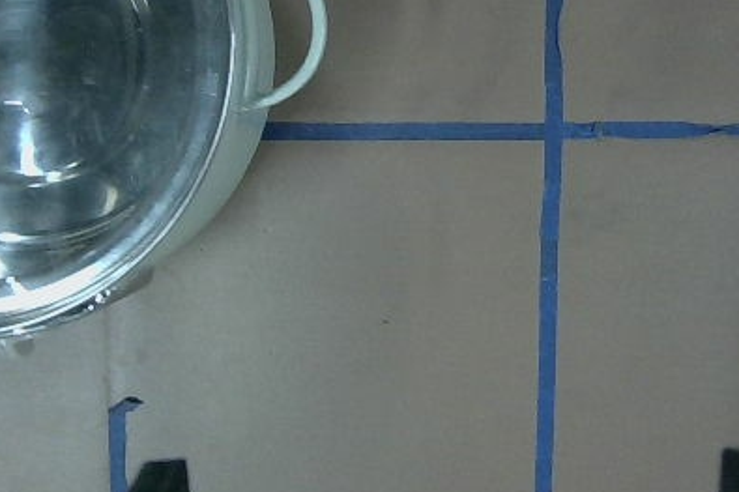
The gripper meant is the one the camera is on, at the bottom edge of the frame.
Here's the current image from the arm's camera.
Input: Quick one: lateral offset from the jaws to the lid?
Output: Estimate: 0.173 m to the left.
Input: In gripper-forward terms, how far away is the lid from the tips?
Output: I'd say 0.282 m.
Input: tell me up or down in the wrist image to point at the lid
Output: Shift up, then it points at the lid.
